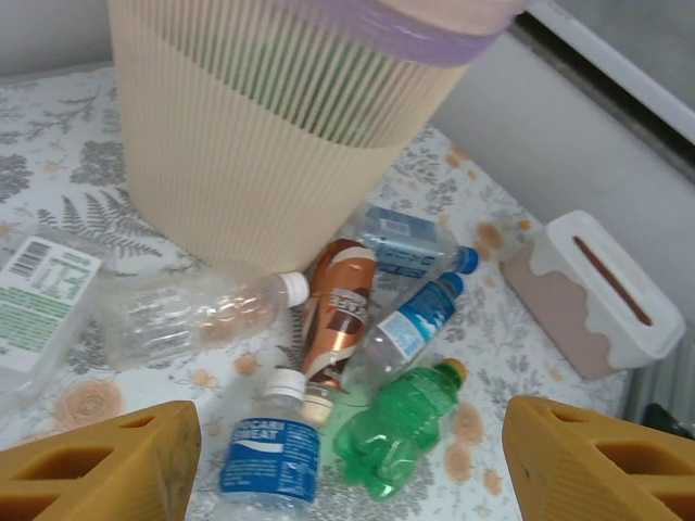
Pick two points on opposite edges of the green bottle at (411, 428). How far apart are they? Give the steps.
Actual span ~ 5.7 cm
Opposite edges: (374, 400), (434, 446)
Apparent span = sqrt((434 - 374)**2 + (446 - 400)**2) = 76 px
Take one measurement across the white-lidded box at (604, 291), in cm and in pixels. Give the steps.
Actual span ~ 14.7 cm
Opposite edges: (551, 338), (636, 264)
Apparent span = sqrt((636 - 551)**2 + (338 - 264)**2) = 113 px
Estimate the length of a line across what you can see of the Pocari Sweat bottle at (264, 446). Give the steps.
Actual span ~ 6.0 cm
Opposite edges: (230, 441), (318, 455)
Apparent span = sqrt((318 - 230)**2 + (455 - 441)**2) = 89 px
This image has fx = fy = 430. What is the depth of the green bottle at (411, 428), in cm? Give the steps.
Depth = focal length * actual span / apparent span = 430 * 5.7 / 76 = 32.2 cm
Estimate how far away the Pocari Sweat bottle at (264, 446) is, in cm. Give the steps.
Depth = focal length * actual span / apparent span = 430 * 6.0 / 89 = 29.0 cm
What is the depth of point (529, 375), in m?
0.484
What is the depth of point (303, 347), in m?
0.365
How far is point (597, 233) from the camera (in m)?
0.547
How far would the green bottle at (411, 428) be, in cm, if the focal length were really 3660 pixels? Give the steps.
Depth = focal length * actual span / apparent span = 3660 * 5.7 / 76 = 274.5 cm
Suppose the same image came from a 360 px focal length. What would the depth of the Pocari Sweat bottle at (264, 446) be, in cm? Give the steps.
Depth = focal length * actual span / apparent span = 360 * 6.0 / 89 = 24.3 cm
